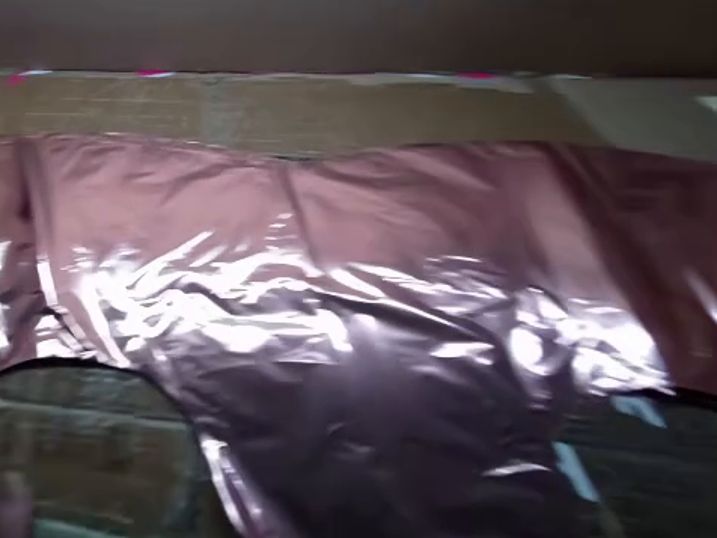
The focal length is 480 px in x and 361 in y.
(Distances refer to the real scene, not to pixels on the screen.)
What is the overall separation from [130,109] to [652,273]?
462 mm

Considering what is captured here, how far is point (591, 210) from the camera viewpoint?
52.3 cm

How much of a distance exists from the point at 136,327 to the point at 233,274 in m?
0.09

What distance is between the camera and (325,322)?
0.38m

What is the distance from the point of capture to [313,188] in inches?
18.02

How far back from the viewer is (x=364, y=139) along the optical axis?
518mm

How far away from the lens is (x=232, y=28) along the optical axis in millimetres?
570

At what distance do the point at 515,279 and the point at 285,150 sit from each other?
21.9 cm

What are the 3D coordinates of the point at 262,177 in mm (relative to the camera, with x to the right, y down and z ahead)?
(-72, -105, 451)

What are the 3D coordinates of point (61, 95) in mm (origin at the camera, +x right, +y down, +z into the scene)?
(-308, -257, 456)

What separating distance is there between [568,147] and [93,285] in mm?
474

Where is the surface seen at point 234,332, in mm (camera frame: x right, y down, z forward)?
(-78, 62, 356)

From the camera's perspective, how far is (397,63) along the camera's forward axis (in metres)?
0.71

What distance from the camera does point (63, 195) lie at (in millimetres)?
369

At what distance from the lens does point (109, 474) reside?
28.6cm

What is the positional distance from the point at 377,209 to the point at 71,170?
27.5 centimetres

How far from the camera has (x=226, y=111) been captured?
0.50 m

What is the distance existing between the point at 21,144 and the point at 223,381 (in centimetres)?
34.2
